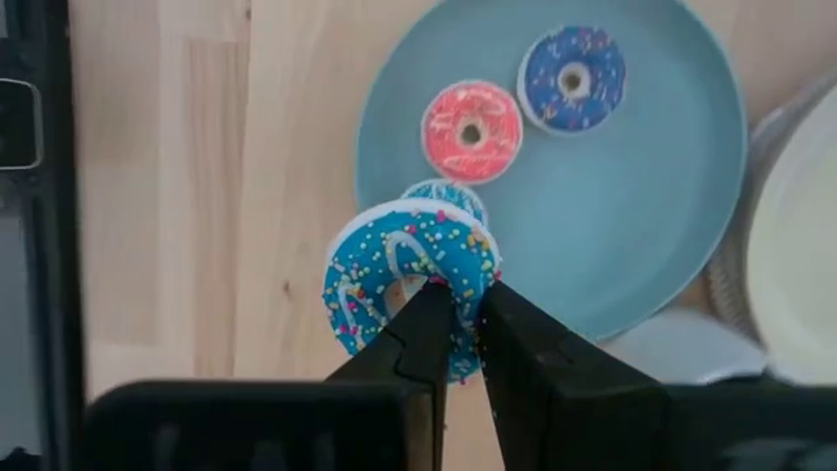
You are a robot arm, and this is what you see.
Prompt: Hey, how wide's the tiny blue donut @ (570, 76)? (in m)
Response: For the tiny blue donut @ (570, 76), the width is 0.05 meters.

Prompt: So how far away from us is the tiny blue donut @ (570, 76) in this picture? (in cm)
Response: From the viewpoint of this photo, the tiny blue donut @ (570, 76) is 19 centimeters away.

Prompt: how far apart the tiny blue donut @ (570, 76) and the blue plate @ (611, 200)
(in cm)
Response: The straight-line distance between the tiny blue donut @ (570, 76) and the blue plate @ (611, 200) is 7 centimeters.

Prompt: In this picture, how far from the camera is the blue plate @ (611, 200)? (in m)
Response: From the viewpoint of this photo, the blue plate @ (611, 200) is 0.22 meters away.

